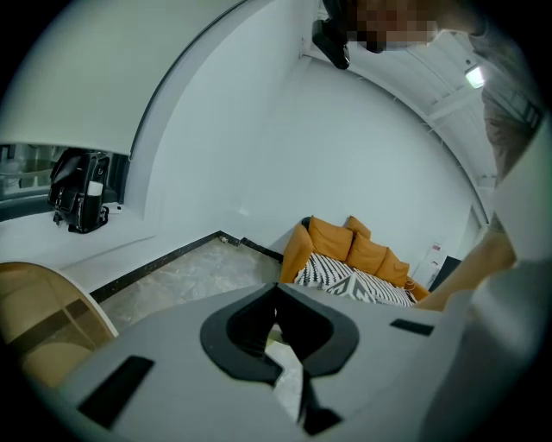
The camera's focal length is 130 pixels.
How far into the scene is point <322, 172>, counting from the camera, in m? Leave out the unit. 1.33
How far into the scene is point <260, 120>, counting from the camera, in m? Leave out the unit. 1.15
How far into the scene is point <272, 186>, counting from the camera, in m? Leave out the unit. 1.40
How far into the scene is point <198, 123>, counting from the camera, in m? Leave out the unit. 0.54
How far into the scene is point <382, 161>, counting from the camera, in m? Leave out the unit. 1.24
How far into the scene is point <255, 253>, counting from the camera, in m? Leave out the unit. 1.51
